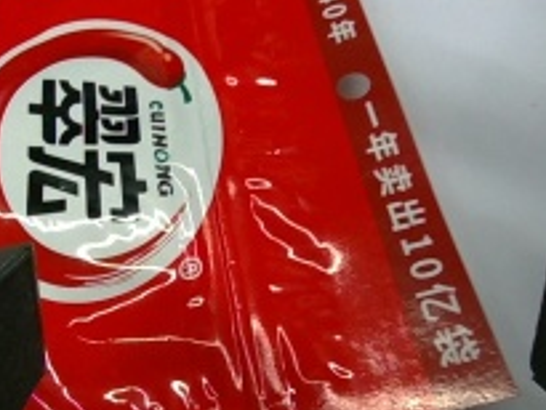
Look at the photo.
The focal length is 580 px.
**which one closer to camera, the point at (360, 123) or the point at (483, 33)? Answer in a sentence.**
The point at (360, 123) is the nearer one.

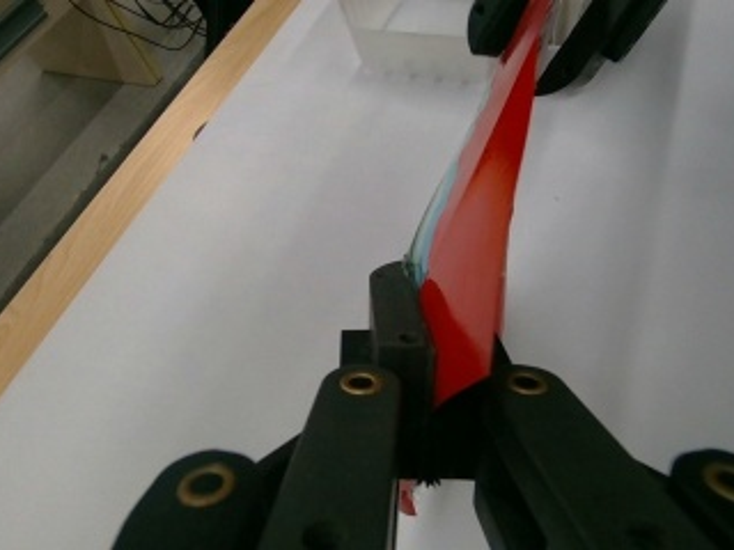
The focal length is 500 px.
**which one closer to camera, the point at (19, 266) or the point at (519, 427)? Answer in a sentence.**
The point at (519, 427) is the nearer one.

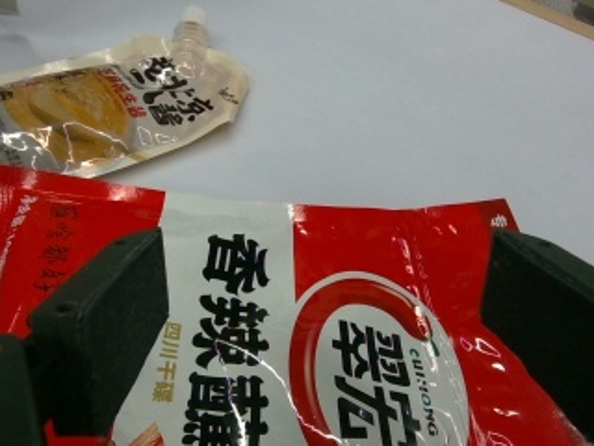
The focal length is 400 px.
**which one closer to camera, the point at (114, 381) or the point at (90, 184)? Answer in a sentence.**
The point at (114, 381) is the nearer one.

